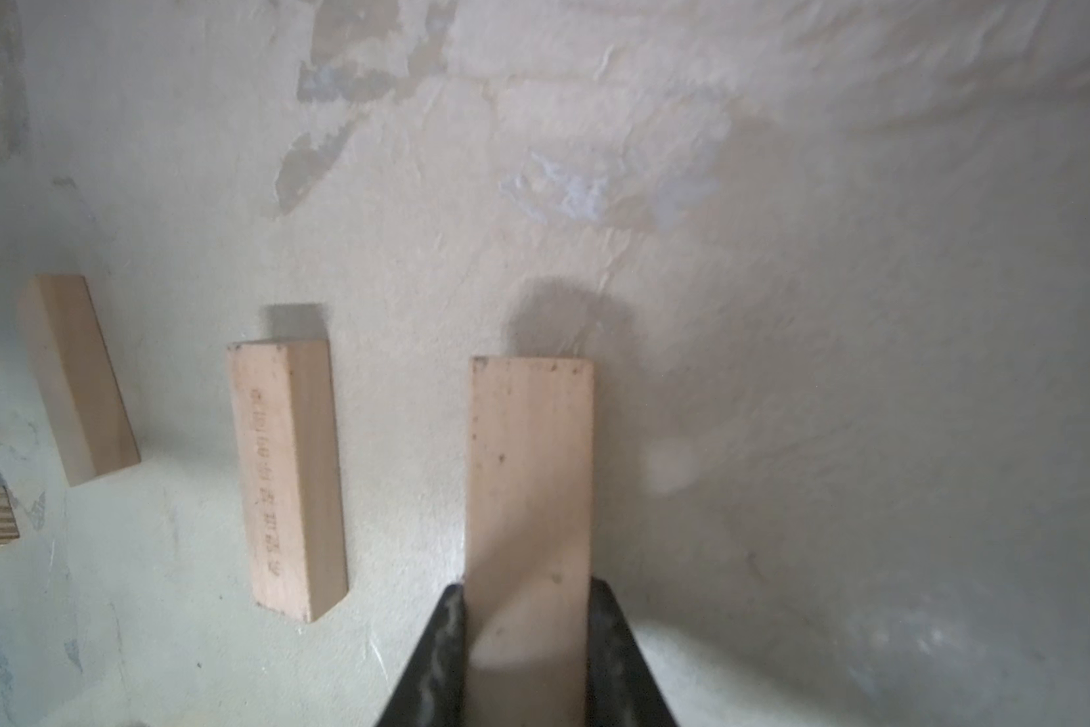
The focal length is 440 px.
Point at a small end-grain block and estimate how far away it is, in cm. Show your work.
Pixel: (279, 371)
Edges: (277, 341), (302, 620)
Span in pixels = √((302 - 277)² + (620 - 341)²) = 280 px
Physical span ≈ 7.5 cm
Depth = focal length · physical span / span in pixels = 440 · 7.5 / 280 = 11.8 cm
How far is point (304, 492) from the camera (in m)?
0.122
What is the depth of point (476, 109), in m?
0.101
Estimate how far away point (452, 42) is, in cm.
10.1
